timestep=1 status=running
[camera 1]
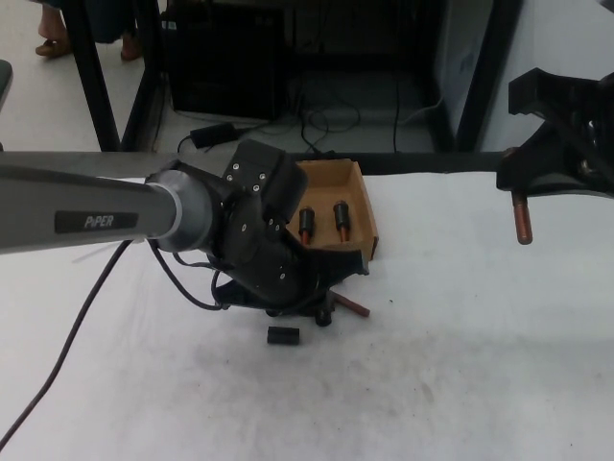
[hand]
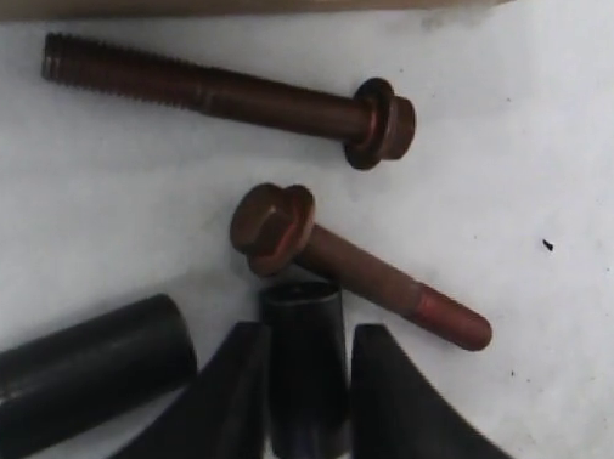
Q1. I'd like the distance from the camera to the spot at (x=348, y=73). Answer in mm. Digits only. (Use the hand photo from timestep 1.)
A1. 136

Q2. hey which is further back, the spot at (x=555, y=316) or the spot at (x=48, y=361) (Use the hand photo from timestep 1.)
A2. spot at (x=555, y=316)

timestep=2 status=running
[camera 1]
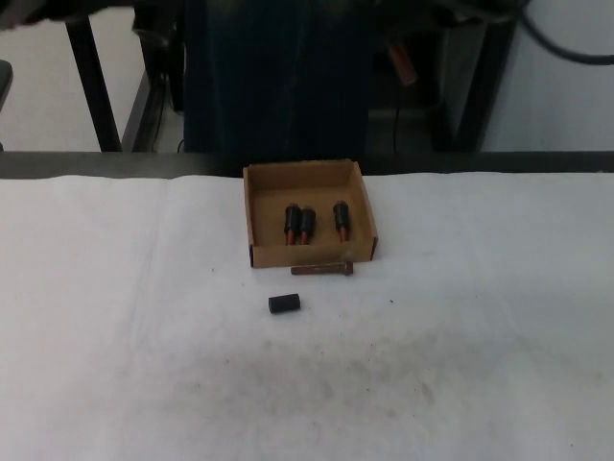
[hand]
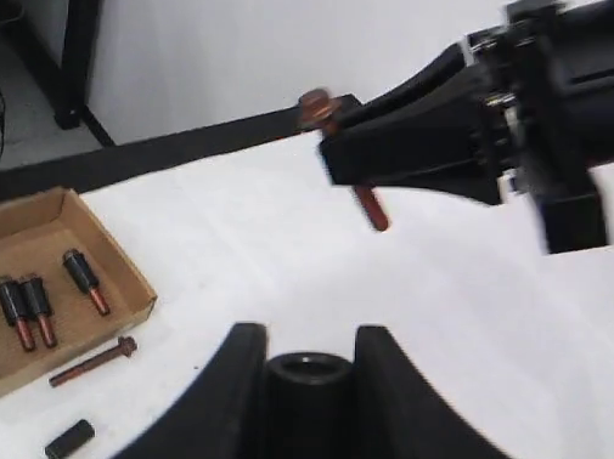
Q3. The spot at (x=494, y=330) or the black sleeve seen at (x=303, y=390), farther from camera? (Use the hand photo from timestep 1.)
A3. spot at (x=494, y=330)

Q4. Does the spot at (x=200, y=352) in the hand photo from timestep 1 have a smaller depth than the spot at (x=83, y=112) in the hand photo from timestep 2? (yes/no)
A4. Yes

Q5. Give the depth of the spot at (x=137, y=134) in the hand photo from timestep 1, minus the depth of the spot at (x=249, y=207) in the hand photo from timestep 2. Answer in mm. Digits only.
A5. -599

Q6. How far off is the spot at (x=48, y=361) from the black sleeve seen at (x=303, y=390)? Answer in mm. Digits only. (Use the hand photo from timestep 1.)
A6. 44

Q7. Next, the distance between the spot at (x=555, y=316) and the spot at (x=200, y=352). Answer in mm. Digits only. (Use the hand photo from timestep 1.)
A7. 103

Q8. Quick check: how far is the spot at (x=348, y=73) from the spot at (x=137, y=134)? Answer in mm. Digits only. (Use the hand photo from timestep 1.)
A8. 50

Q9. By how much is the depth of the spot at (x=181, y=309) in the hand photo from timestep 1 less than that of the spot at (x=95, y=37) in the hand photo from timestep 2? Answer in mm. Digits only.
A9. 1422

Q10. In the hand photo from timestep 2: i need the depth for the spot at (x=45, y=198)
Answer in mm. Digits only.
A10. 576

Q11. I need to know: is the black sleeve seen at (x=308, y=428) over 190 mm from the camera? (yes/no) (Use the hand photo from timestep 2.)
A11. No

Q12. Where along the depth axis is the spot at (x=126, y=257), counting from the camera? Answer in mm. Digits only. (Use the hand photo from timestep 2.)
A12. 561

